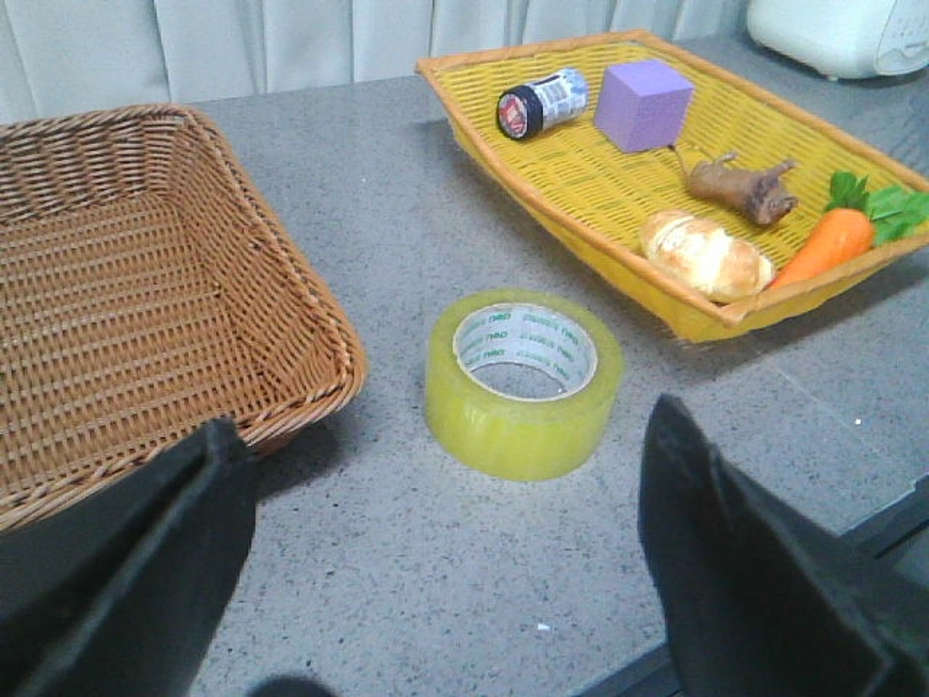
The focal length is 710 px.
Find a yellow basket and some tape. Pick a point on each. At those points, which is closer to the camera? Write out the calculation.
Yellow basket: at (591, 192), depth ≈ 62.5 cm
Tape: at (524, 369), depth ≈ 46.1 cm
Comparison: 46.1 < 62.5
Closer: tape
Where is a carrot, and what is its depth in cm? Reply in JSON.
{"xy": [844, 233], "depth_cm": 52.4}
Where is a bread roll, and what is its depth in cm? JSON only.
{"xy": [691, 247], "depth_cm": 47.7}
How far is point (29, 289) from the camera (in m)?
0.454
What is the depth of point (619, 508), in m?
0.383
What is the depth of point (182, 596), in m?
0.087
